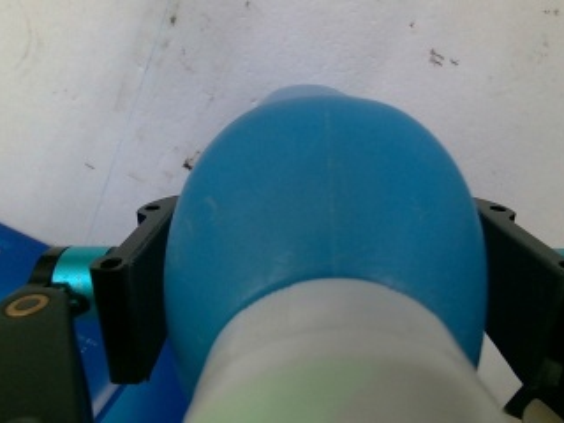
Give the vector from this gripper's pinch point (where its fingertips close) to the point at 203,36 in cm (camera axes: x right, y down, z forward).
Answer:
(-5.1, -9.8, 8.4)

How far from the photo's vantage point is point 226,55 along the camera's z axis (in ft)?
0.656

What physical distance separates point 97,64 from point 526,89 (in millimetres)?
227

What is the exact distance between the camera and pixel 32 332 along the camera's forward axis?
2.39 inches

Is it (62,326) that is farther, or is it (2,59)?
(2,59)

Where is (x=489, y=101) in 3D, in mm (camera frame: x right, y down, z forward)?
(110, -59, 201)

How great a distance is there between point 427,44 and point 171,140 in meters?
0.145

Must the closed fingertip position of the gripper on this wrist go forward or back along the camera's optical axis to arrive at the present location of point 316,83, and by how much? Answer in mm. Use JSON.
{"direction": "forward", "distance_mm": 89}

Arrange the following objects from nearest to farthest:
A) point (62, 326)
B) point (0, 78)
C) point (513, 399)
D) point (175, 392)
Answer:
point (62, 326), point (175, 392), point (0, 78), point (513, 399)

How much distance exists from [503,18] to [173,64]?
0.170 metres

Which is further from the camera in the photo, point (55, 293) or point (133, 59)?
point (133, 59)

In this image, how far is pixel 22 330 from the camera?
0.061 metres

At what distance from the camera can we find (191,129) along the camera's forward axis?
0.212m

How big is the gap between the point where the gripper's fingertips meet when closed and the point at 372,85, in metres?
0.121

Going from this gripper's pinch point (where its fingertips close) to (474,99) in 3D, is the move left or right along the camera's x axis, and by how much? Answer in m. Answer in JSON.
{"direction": "right", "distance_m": 0.092}

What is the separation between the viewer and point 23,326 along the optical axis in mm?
62

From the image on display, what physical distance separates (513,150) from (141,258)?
0.207 m

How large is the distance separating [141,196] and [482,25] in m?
0.204

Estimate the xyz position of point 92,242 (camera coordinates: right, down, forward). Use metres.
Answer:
(-0.115, 0.019, 0.233)

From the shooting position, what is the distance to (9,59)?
8.05 inches

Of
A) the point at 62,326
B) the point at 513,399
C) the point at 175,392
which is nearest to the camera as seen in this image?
the point at 62,326

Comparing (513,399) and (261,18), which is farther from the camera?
(513,399)

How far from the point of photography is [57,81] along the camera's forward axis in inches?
8.14

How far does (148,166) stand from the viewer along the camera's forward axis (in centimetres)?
21.9

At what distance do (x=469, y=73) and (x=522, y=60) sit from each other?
0.027m

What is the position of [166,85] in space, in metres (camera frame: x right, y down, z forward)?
(-0.062, -0.068, 0.205)

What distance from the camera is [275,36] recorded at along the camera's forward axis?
0.196 metres
